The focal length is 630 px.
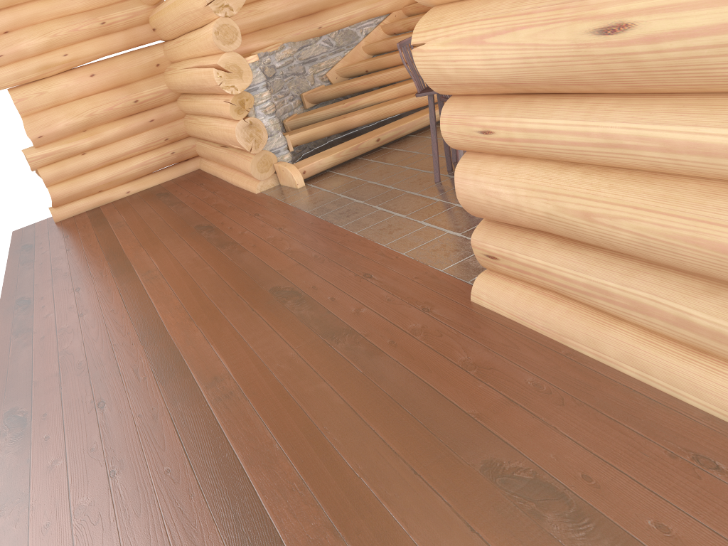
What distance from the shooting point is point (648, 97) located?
7.54ft

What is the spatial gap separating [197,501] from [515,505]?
140 centimetres

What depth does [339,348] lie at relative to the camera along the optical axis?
3.69 m

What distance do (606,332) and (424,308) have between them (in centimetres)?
121

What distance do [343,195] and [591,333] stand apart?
13.1 ft

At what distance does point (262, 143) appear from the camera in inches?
293

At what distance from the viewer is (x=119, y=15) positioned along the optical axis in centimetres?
916

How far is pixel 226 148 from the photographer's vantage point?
8641 mm

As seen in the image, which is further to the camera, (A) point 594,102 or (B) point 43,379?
(B) point 43,379

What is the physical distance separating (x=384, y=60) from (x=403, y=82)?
1.55 feet

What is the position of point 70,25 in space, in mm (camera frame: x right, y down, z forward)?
(-4163, -3498, 8927)

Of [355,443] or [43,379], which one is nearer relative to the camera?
[355,443]

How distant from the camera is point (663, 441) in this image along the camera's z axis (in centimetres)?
238

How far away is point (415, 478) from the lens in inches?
101

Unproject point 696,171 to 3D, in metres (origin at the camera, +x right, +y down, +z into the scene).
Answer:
(1.15, -0.35, 2.18)

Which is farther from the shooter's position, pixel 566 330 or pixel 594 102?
pixel 566 330

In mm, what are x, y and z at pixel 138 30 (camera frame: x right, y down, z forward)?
(-3362, -3628, 9421)

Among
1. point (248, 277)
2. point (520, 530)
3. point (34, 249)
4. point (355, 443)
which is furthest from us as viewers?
point (34, 249)

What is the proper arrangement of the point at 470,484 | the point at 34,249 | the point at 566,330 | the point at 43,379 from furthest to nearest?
1. the point at 34,249
2. the point at 43,379
3. the point at 566,330
4. the point at 470,484

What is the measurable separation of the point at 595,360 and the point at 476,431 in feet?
2.26

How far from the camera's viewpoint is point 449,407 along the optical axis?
291 centimetres

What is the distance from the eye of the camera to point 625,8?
2.10m

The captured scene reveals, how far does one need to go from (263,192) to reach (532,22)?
547cm
